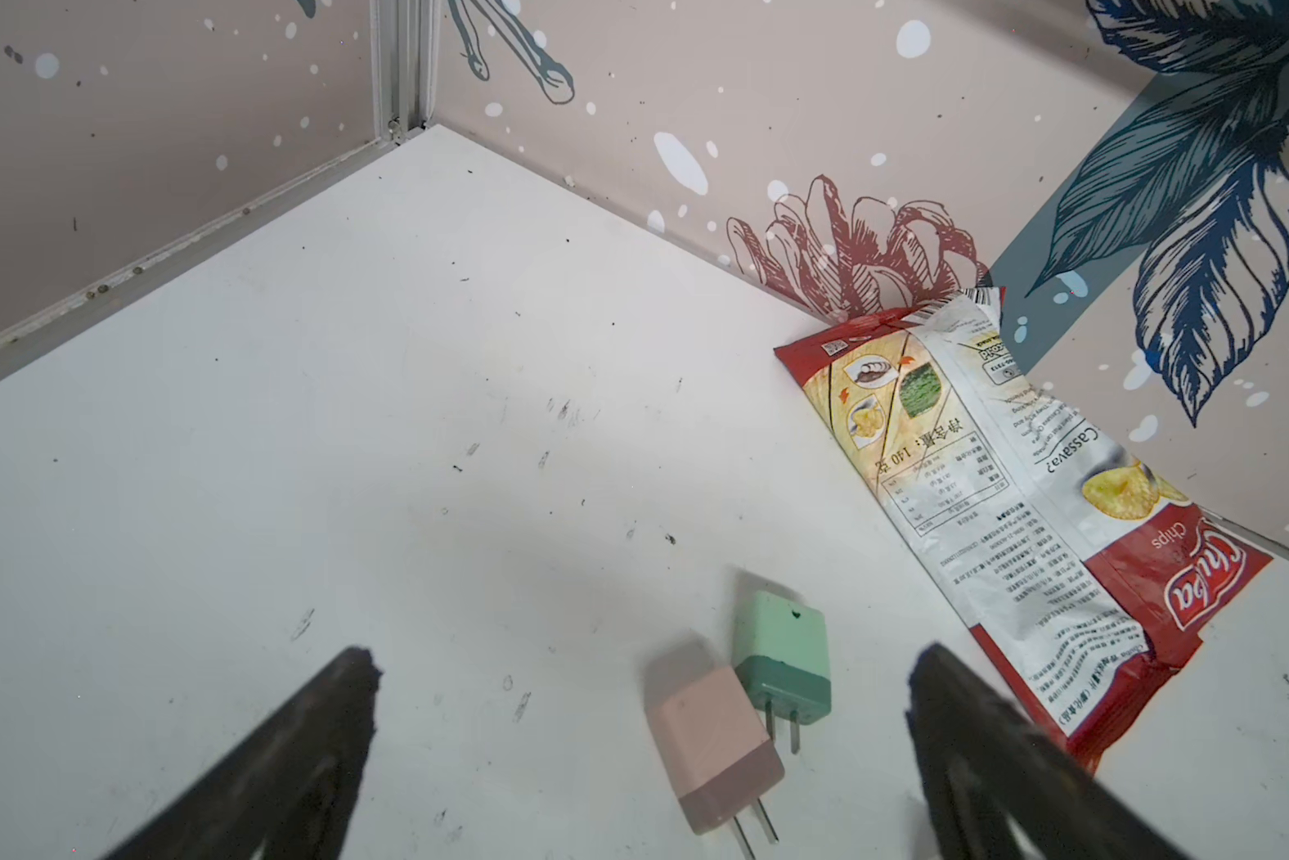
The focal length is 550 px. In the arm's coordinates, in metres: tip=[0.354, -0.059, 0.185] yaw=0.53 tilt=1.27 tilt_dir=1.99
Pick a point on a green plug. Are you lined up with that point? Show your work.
Green plug: pixel (781, 629)
Going straight down, the gripper lands at: (489, 827)
Offset right in the image ≈ 0.124 m
Offset up in the image ≈ 0.071 m
Image right, in the arm's axes = (cos(yaw), sin(yaw)) = (cos(0.53), sin(0.53)) = (0.863, 0.506)
Image up, in the arm's axes = (-sin(yaw), cos(yaw)) = (-0.506, 0.863)
Move = offset right × image right + offset up × image up = 0.124 × (0.863, 0.506) + 0.071 × (-0.506, 0.863) = (0.071, 0.124) m
Goal = tip + move = (0.354, -0.059) + (0.071, 0.124) = (0.425, 0.065) m
Length of the move = √(0.071² + 0.124²) = 0.143 m
Lined up (within 0.02 m)? 0.143 ≥ 0.02, so no
